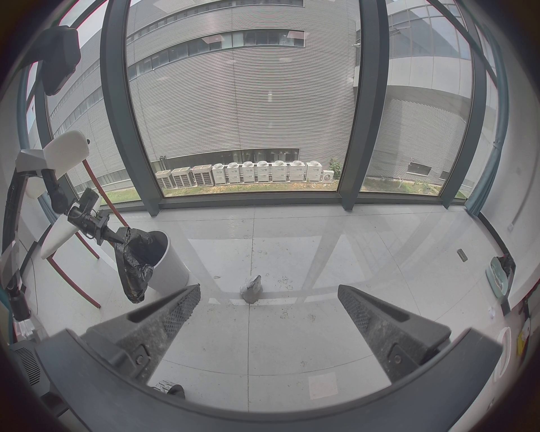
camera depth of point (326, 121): 75.0 cm.
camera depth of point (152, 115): 65.4 cm.
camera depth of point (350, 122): 73.8 cm.
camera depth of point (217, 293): 57.3 cm.
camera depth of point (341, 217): 92.1 cm.
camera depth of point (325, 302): 53.5 cm.
